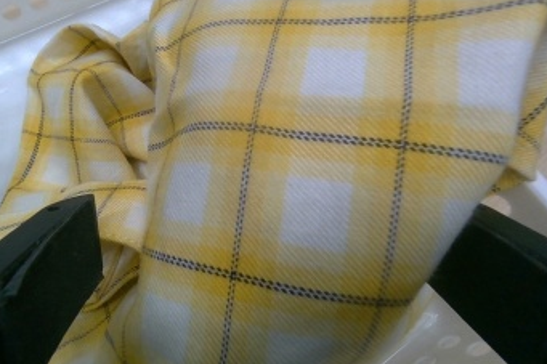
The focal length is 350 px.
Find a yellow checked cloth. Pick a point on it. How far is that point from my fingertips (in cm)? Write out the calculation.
Where the fingertips would meet: pixel (254, 207), depth ≈ 11.4 cm
Yellow checked cloth: pixel (289, 135), depth ≈ 7.3 cm
Ahead = object depth - fingertip depth = 7.3 - 11.4 = -4.1 cm
Right of the fingertips ≈ 0.4 cm
Down from the fingertips ≈ -1.8 cm
Total distance = √(ahead² + right² + down²) = √((-4.1)² + 0.4² + (-1.8)²) = 4.5 cm
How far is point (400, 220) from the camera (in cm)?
6.7
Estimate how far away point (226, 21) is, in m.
0.09
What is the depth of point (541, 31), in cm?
7.0
